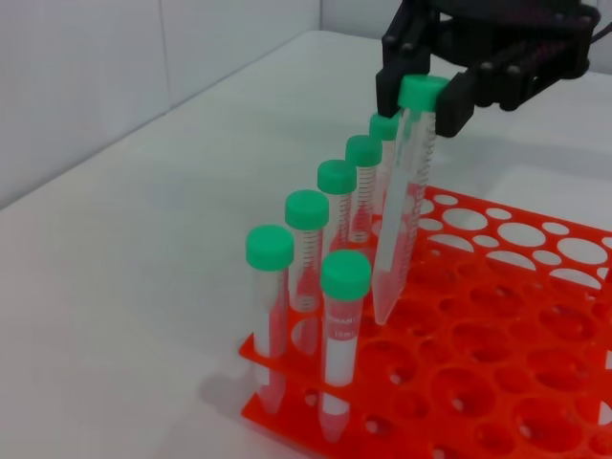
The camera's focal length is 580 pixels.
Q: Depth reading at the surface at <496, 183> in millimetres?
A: roughly 521 millimeters
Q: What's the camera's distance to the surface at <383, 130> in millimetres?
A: roughly 351 millimeters
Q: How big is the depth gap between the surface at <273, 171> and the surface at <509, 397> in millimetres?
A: roughly 274 millimeters
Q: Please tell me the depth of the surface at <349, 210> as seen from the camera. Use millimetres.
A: roughly 317 millimeters
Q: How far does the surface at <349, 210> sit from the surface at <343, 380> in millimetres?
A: roughly 97 millimeters
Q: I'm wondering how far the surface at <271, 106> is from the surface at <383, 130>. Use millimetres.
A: roughly 323 millimeters
